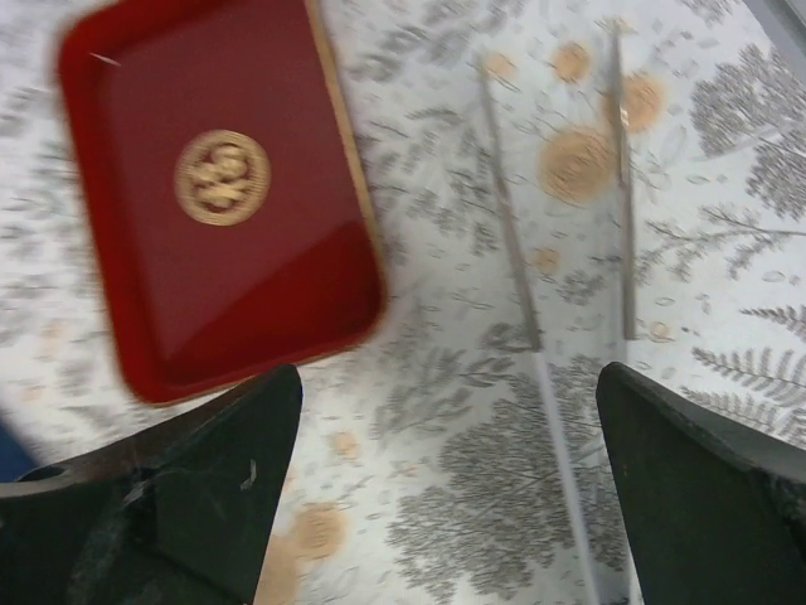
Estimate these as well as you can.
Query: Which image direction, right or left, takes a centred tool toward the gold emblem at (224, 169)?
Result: left
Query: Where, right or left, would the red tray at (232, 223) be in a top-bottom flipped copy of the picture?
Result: left
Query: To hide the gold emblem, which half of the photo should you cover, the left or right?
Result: left
